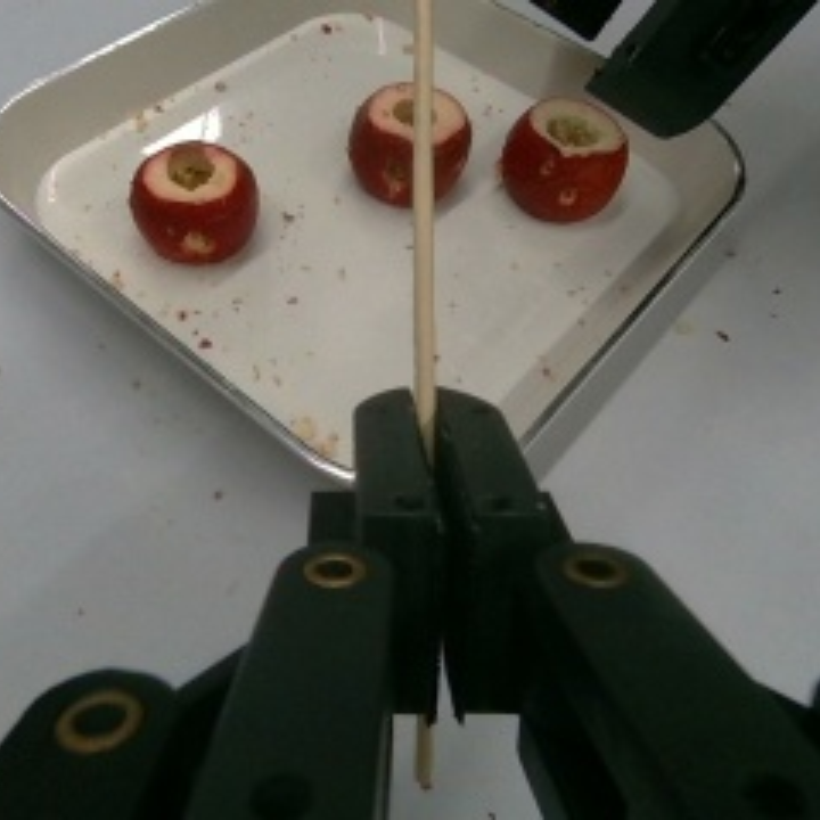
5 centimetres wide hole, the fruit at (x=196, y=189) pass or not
Yes.
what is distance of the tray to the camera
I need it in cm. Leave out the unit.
21.8
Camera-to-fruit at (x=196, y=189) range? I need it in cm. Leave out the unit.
16.8
